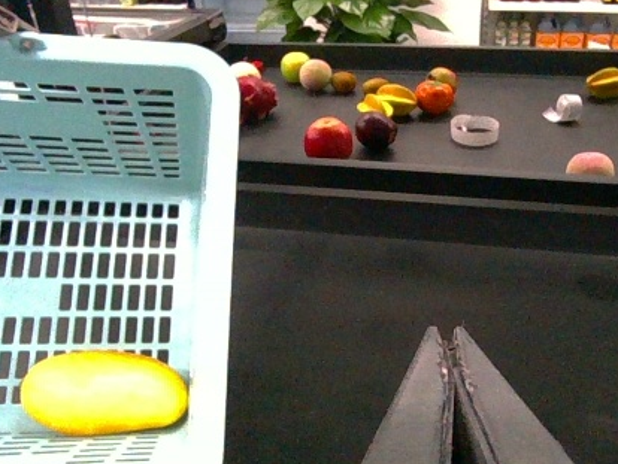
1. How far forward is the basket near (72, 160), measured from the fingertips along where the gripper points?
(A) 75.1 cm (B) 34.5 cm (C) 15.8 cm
(B) 34.5 cm
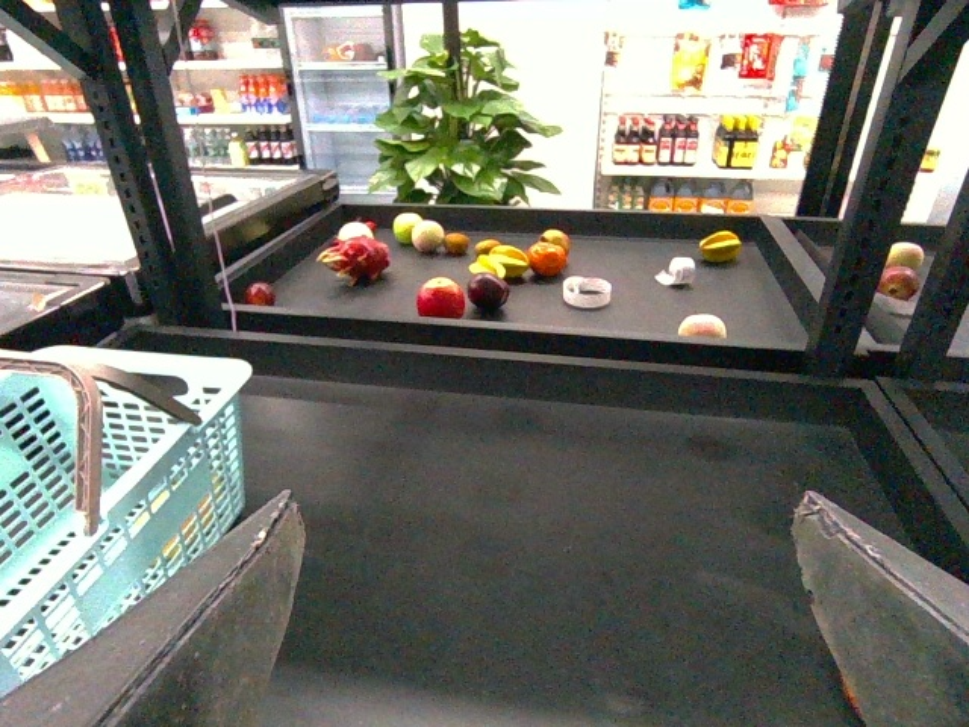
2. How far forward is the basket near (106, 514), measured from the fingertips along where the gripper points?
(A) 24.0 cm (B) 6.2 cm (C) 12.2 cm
(A) 24.0 cm
